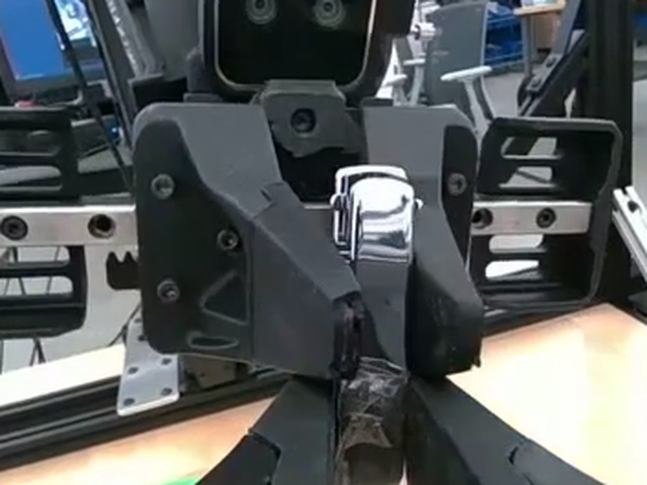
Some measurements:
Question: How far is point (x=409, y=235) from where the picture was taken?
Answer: 9.3 centimeters

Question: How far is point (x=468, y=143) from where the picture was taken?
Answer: 14.6 centimeters

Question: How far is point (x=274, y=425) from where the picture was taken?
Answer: 7.7 centimeters

